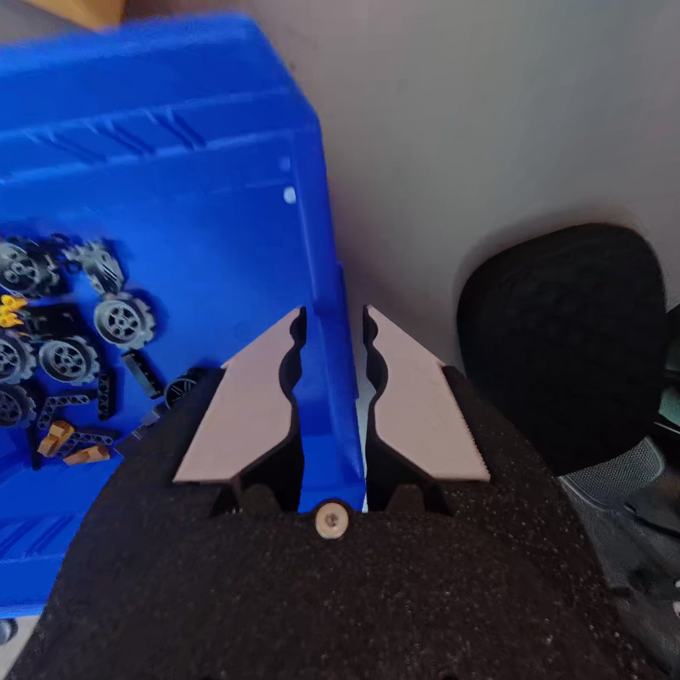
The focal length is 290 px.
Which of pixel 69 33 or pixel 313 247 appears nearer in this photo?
pixel 313 247

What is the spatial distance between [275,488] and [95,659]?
0.129 ft

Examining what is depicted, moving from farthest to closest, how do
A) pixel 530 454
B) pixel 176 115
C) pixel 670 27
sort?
pixel 670 27 → pixel 176 115 → pixel 530 454

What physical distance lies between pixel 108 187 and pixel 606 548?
69.74 inches

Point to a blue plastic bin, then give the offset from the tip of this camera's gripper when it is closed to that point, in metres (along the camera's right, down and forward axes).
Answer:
[176,206], offset (-0.103, -0.070, 0.027)

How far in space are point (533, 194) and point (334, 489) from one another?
226 mm

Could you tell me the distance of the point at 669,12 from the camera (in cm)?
15.5

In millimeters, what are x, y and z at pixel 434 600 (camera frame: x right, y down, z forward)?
(14, 39, 43)

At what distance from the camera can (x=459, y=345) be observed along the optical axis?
0.210 meters

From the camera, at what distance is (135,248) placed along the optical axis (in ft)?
0.615

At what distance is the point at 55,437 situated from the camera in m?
0.221

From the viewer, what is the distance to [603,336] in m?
0.188

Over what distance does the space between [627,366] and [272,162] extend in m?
0.261

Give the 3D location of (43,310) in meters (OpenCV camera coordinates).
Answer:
(-0.197, -0.019, 0.189)

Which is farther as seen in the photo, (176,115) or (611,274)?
(611,274)

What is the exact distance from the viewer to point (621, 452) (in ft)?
0.714

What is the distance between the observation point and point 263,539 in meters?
0.049

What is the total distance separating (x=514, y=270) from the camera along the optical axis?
0.180 m
